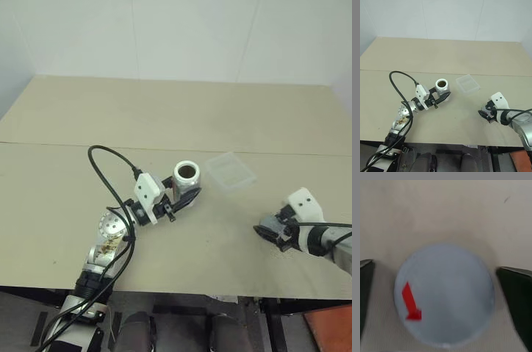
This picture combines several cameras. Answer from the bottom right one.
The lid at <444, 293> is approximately 4.8 centimeters in width.
